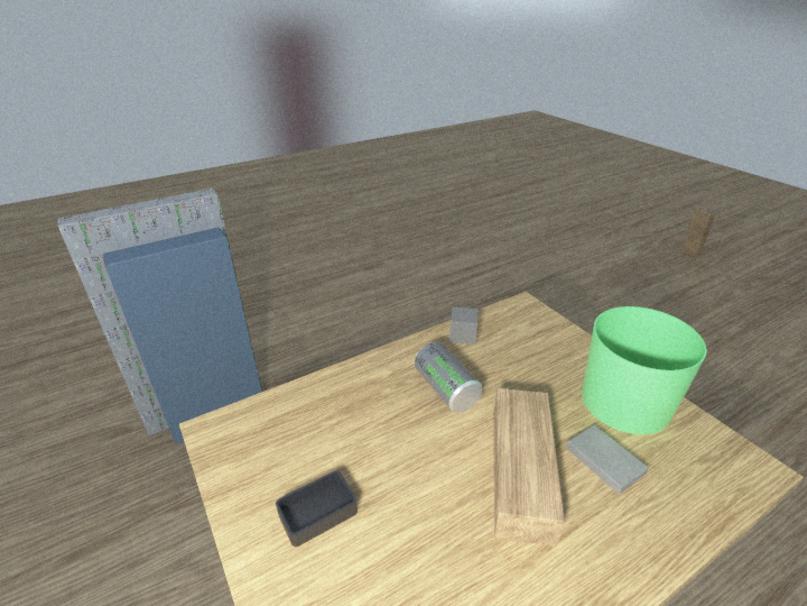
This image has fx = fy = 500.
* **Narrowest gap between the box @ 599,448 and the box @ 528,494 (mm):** 30 millimeters
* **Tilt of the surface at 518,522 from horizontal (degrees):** 90°
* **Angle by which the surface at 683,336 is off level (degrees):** 87°
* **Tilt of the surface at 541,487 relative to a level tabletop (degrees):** 0°
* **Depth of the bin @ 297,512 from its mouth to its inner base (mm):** 23 millimeters
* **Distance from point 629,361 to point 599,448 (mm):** 141 millimeters
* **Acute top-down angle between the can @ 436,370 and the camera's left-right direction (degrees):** 61°
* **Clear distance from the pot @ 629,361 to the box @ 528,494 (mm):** 79 millimeters
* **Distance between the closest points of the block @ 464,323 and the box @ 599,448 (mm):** 274 millimeters
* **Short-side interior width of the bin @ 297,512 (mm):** 55 millimeters
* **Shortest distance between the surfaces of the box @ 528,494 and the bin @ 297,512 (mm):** 186 millimeters
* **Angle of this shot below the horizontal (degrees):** 34°
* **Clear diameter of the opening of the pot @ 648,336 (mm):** 158 millimeters
